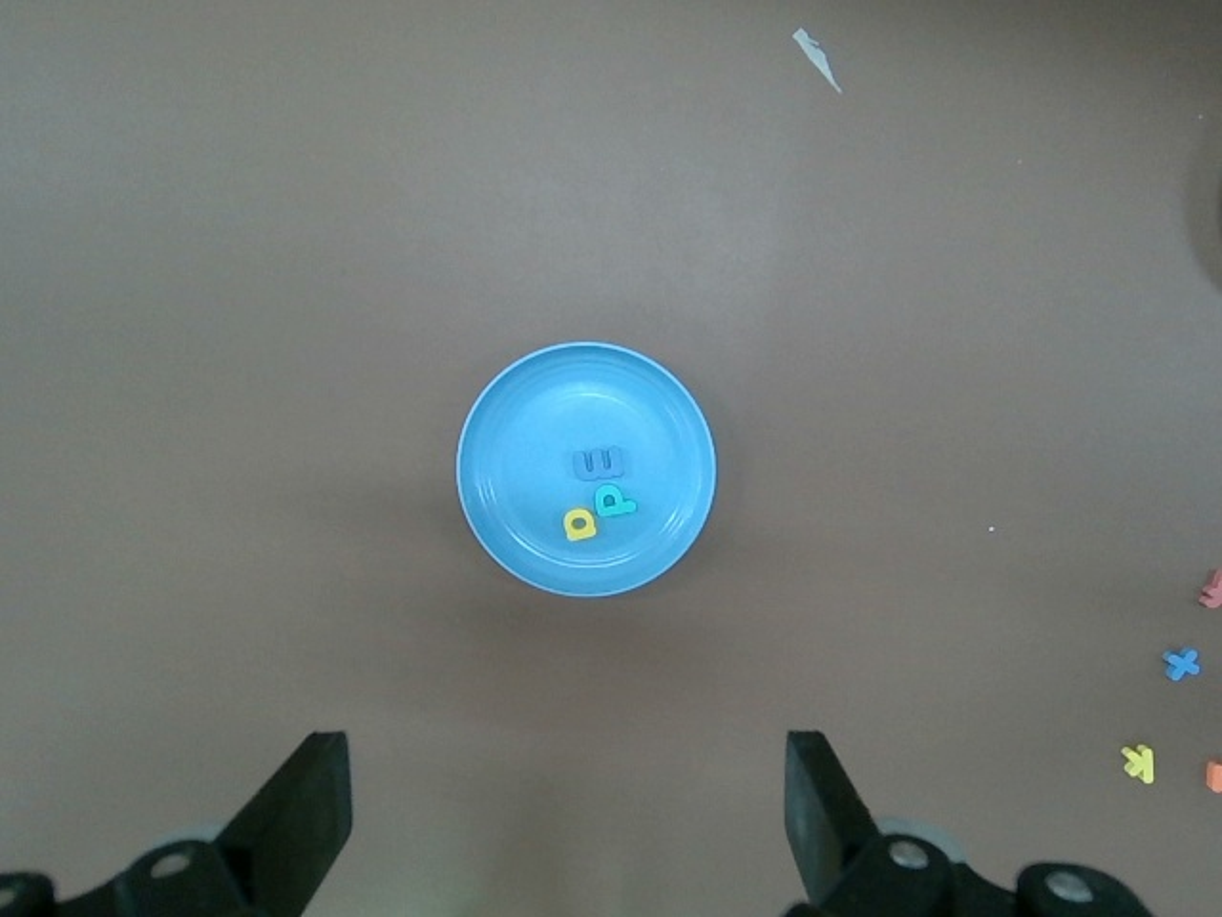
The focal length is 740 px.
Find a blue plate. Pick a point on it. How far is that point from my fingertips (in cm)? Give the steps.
Where the fingertips would meet: at (570, 746), depth ≈ 16.4 cm
Blue plate: at (587, 459), depth ≈ 58.6 cm
Ahead = object depth - fingertip depth = 58.6 - 16.4 = 42.2 cm
Right of the fingertips ≈ -1.3 cm
Down from the fingertips ≈ -6.8 cm
Total distance = √(ahead² + right² + down²) = √(42.2² + (-1.3)² + (-6.8)²) = 42.8 cm
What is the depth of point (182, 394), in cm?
57.9
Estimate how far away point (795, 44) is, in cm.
54.6
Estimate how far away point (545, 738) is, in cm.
62.8
